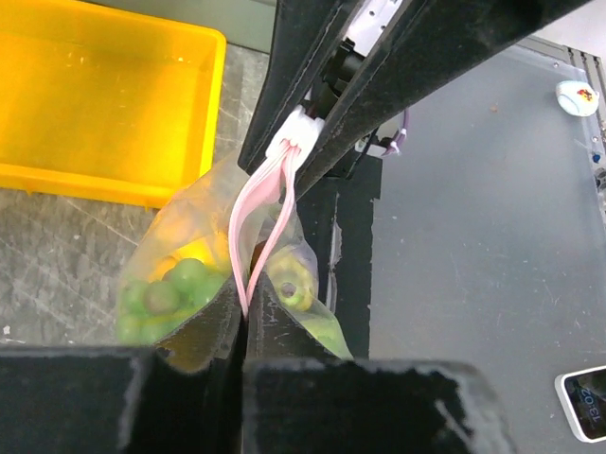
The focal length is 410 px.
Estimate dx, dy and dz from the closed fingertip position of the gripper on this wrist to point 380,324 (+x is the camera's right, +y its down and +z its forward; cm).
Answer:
(10.8, 9.6, 33.8)

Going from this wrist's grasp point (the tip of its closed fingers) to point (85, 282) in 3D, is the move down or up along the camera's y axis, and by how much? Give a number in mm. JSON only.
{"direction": "down", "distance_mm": 39}

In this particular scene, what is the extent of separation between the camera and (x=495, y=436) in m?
0.032

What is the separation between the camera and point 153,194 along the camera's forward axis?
16.08 inches

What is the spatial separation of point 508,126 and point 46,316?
71.4 centimetres

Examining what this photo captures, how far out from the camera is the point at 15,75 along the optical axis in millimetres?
469

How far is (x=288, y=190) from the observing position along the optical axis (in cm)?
11.3

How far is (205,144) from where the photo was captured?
443mm

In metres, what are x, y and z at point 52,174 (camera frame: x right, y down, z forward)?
(-0.245, -0.052, 0.379)

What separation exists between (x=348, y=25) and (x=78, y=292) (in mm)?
416

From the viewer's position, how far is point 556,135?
0.724 meters

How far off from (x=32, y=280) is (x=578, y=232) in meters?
0.736

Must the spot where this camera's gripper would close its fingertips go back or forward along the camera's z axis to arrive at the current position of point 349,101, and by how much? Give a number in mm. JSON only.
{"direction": "back", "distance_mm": 61}

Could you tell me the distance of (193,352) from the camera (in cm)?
7.4

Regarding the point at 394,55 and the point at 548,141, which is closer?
the point at 394,55

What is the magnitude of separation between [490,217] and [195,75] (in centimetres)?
46.1

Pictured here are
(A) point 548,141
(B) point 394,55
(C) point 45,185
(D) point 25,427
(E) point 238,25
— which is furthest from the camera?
(A) point 548,141

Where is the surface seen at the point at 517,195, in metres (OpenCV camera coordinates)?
(0.320, -0.047, 0.639)

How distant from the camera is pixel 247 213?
11.7 cm

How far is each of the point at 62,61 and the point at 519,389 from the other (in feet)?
2.289

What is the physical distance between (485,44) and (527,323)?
1.865ft

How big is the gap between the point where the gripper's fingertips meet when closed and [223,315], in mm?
52

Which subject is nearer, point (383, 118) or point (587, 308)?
point (383, 118)

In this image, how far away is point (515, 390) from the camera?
20.02 inches

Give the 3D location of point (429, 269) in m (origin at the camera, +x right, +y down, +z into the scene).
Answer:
(0.160, 0.054, 0.538)

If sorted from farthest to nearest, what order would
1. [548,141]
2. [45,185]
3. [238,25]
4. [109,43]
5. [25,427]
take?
[548,141]
[238,25]
[109,43]
[45,185]
[25,427]

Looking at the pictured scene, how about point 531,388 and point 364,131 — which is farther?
point 531,388
